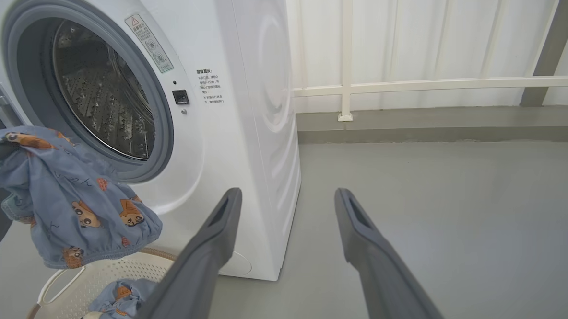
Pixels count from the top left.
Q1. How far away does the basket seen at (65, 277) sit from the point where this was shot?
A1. It's about 18.0 inches away.

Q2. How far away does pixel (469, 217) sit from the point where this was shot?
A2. It's about 24.7 inches away.

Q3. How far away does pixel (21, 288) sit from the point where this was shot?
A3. It's about 23.3 inches away.

